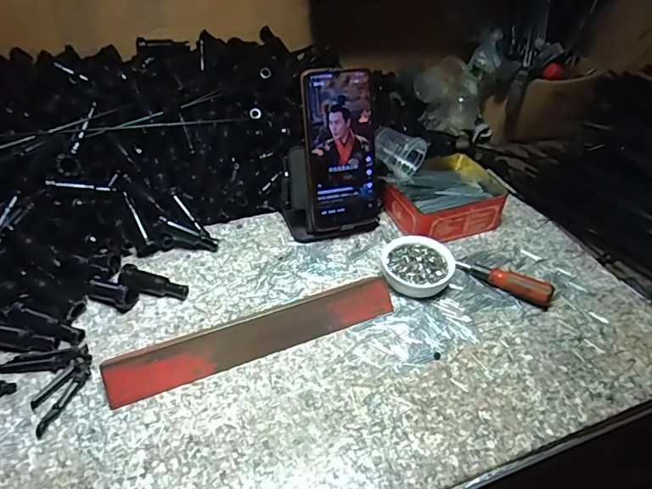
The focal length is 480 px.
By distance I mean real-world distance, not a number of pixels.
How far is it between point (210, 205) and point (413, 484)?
0.366m

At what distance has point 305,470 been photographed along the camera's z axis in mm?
356

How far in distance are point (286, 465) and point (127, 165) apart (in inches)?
14.18

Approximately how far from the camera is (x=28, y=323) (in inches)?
16.87

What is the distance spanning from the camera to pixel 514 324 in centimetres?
47.1

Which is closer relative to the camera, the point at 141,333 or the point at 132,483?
the point at 132,483

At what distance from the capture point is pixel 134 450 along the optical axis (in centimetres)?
36.3

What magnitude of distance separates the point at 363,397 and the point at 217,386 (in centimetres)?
12.2

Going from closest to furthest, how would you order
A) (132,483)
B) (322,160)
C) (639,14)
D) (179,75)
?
(132,483)
(322,160)
(179,75)
(639,14)

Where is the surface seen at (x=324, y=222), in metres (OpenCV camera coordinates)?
(-0.001, -0.025, 0.537)

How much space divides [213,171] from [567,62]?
0.613m

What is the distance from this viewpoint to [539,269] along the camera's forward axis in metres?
0.532

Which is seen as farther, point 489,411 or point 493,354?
point 493,354

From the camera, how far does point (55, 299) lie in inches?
17.92

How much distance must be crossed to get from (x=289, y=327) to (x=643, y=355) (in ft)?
1.080

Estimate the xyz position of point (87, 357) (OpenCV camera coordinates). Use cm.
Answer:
(-20.6, 9.8, 41.8)

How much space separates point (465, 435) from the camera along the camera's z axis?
1.251 feet

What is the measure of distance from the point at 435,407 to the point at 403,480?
0.069 metres

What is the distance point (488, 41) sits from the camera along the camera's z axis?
30.13 inches

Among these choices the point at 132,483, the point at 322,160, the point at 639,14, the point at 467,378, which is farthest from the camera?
the point at 639,14

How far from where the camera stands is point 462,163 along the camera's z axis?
0.625 meters

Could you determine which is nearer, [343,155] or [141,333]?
[141,333]

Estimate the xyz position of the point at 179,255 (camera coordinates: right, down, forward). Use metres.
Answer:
(-0.159, 0.012, 0.525)
